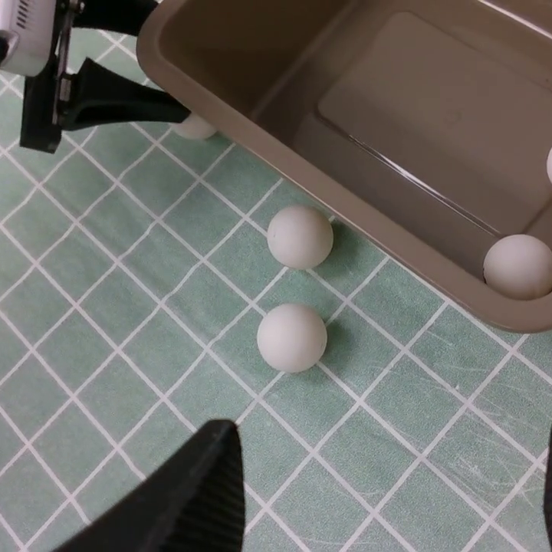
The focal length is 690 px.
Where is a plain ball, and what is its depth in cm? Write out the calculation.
Position in the image: (290, 336)
Edge pixels: (257, 338), (326, 338)
Apparent size = 326 - 257 = 69 px
Real size ≈ 4.0 cm
Depth = focal length × real size / apparent size = 690 × 4.0 / 69 = 40.0 cm
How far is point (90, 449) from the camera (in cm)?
42.8
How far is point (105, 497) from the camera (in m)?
0.415
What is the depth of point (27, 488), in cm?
42.8
